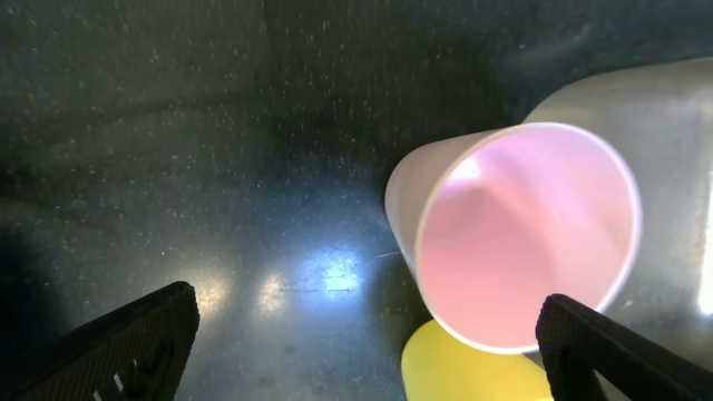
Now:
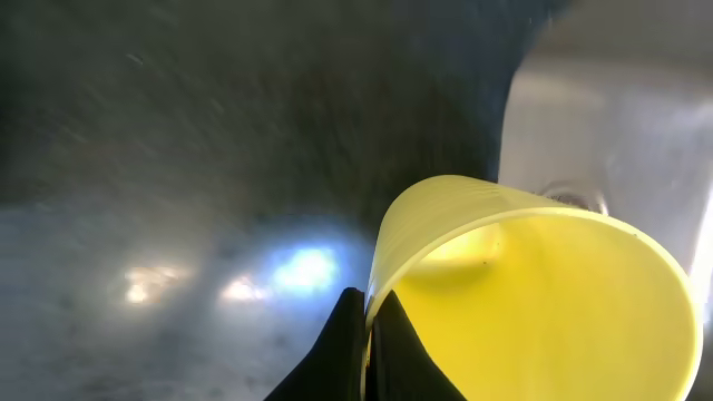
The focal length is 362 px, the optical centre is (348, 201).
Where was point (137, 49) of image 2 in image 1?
[120, 240]
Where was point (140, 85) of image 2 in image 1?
[131, 268]
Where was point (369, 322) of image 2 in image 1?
on the gripper
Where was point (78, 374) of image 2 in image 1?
out of view
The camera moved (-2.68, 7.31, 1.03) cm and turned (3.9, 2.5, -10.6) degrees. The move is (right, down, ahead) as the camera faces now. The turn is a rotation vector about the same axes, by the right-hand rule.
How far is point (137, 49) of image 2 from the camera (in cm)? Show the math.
Match in image 1: (120, 240)
Lens distortion: small
Corrected for the turn = (120, 240) rotated by (-3.9, -2.5, 10.6) degrees = (90, 221)
Shift in y = 221 - 49 = 172 px
Pixels from centre = 221 - 201 = 20 px
Depth = (focal length * move down - pixels from centre * move ahead) / shift = (362 * 7.31 - 20 * 1.03) / 172 = (2646.22 - 20.6) / 172 = 2625.62 / 172 = 15.3 cm
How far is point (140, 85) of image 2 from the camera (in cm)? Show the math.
Match in image 1: (131, 268)
Lens distortion: small
Corrected for the turn = (131, 268) rotated by (-3.9, -2.5, 10.6) degrees = (95, 251)
Shift in y = 251 - 85 = 166 px
Pixels from centre = 251 - 201 = 50 px
Depth = (focal length * move down - pixels from centre * move ahead) / shift = (362 * 7.31 - 50 * 1.03) / 166 = (2646.22 - 51.5) / 166 = 2594.72 / 166 = 15.6 cm
